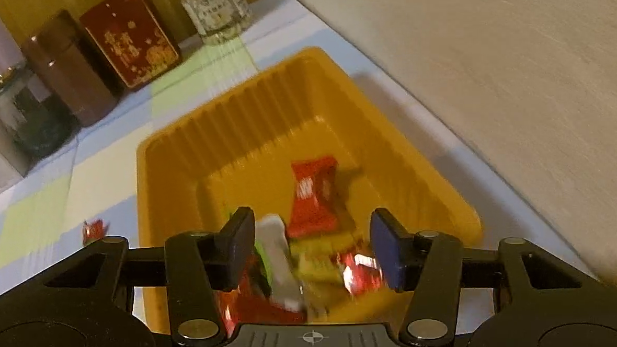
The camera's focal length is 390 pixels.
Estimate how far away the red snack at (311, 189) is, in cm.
32.1
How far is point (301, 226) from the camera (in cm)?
29.4
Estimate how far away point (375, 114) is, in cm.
28.7
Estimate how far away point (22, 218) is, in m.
0.49
